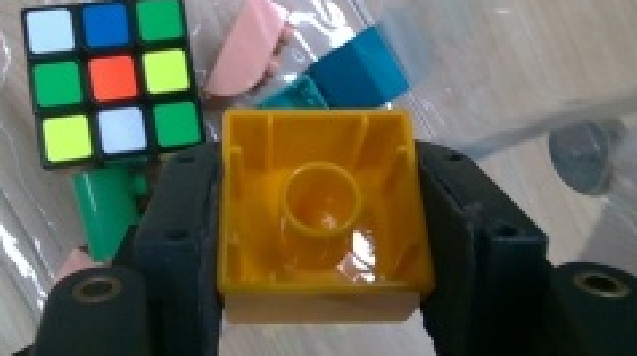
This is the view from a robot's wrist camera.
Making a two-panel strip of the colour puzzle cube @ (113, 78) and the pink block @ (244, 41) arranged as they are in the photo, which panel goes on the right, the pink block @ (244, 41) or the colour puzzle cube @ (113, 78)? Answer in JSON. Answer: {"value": "the pink block"}
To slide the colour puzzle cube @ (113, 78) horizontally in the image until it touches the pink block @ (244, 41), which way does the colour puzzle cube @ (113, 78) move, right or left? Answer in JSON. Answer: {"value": "right"}
